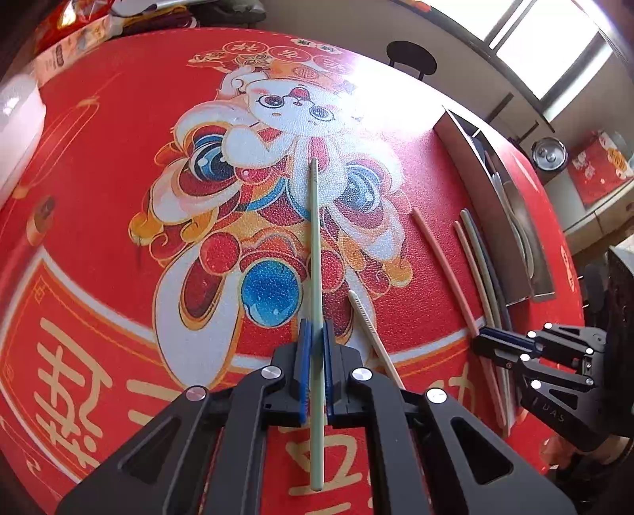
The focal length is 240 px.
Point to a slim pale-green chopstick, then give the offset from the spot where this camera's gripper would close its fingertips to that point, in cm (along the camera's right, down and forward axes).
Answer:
(314, 246), offset (0.0, -4.6, 2.2)

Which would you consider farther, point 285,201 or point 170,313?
point 285,201

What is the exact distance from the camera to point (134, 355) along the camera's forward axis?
99 millimetres

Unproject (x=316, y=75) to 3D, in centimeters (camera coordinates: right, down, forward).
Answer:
(0.3, -25.4, 25.9)

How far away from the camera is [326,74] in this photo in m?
0.269

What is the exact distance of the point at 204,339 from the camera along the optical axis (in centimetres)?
11.5

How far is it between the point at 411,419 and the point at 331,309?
8.5 cm

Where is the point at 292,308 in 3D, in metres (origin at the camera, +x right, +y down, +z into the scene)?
(-0.013, 0.026, 0.136)

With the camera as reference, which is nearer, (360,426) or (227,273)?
(360,426)

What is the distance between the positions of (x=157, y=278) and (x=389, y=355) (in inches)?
5.81

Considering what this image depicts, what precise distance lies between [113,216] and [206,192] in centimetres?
7.1

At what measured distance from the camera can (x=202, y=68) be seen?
210mm

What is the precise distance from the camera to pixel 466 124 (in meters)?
0.282

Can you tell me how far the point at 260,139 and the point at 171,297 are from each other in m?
0.140

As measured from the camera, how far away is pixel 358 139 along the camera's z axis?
216 mm

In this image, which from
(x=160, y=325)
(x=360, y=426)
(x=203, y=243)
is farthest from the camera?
(x=203, y=243)

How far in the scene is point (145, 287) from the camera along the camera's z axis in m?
0.114

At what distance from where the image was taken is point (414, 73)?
865mm
